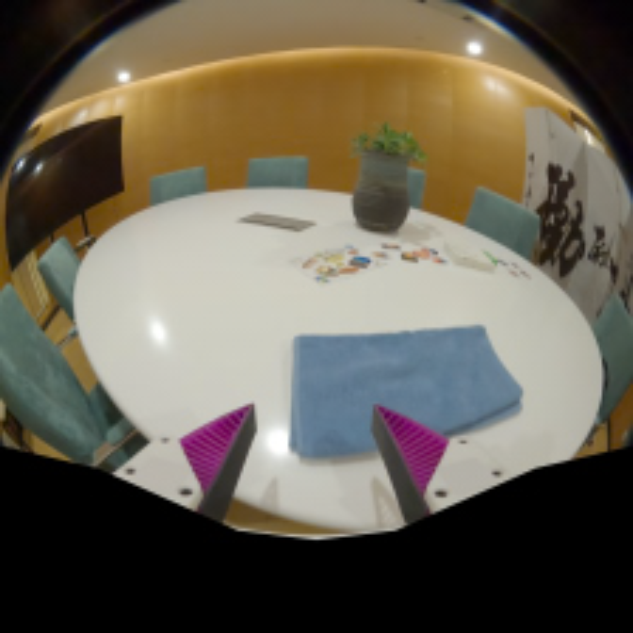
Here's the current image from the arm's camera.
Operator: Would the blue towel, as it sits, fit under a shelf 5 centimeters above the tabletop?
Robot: Yep
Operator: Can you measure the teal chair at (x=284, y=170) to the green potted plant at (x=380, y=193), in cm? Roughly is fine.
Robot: Roughly 129 centimeters
